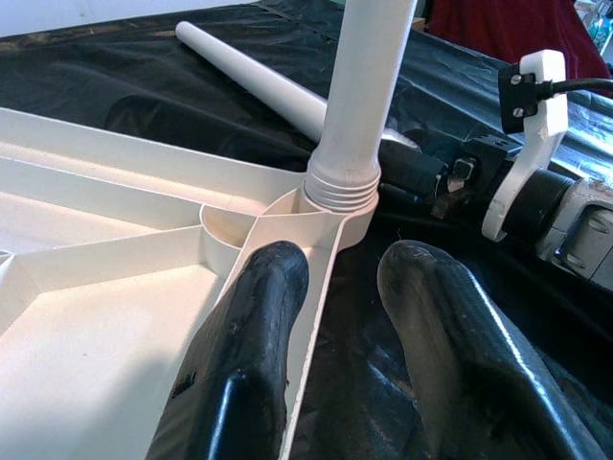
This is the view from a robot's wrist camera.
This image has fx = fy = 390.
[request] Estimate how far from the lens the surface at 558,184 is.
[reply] 221 mm
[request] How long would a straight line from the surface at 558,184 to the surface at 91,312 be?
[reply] 260 mm
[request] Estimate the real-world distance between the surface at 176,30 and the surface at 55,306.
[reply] 413 mm
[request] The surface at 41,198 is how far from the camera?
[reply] 240 mm
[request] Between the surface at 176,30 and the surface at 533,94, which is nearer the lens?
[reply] the surface at 533,94
